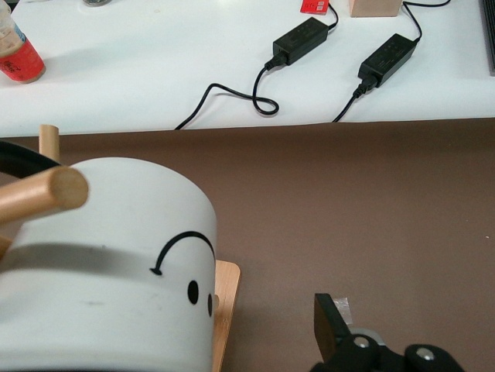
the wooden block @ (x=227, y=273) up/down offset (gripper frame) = Down by 6.0cm.
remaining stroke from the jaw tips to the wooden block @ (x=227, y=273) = 20.4cm.
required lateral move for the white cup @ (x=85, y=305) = Left.
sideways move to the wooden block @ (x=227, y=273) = Left by 1.8cm.
